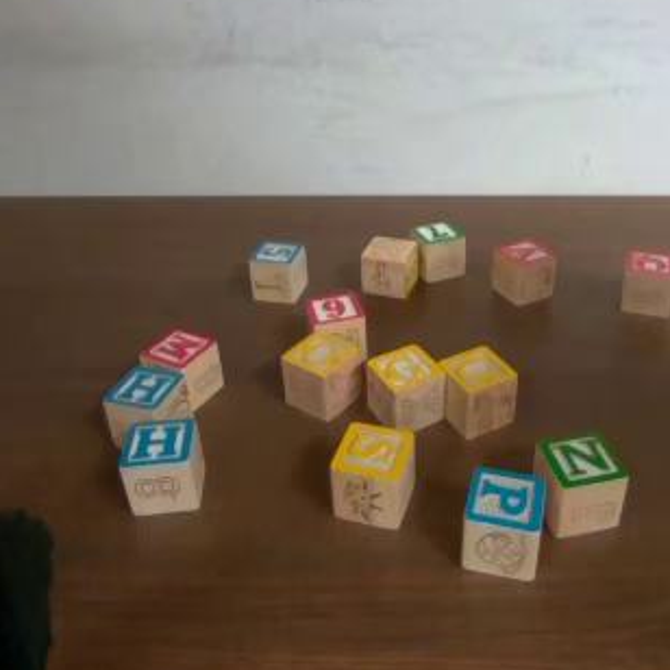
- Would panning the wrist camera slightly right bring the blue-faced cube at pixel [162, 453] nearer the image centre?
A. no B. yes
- A
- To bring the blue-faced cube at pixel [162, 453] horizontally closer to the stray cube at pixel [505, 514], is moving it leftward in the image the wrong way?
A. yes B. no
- A
